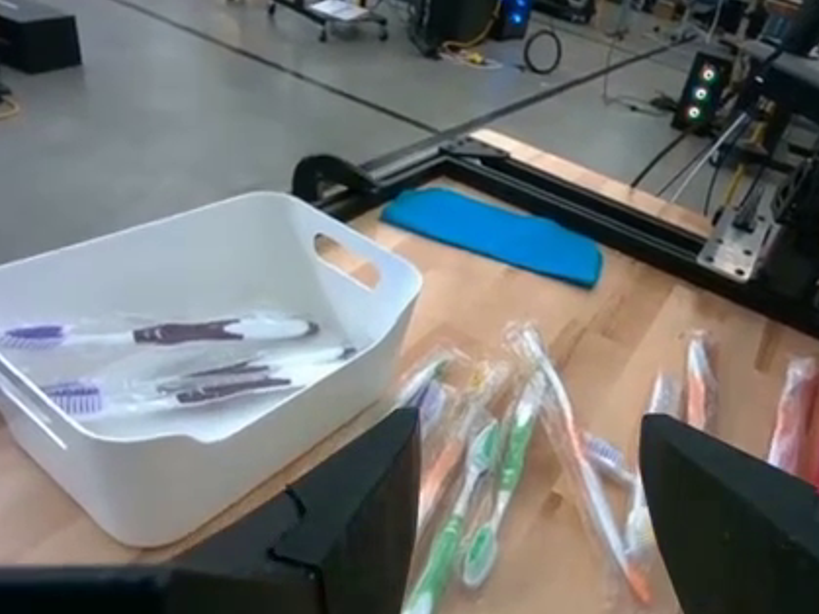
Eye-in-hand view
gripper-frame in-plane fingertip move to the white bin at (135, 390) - left: 19 centimetres, then down: 9 centimetres
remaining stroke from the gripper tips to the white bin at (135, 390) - 20 centimetres
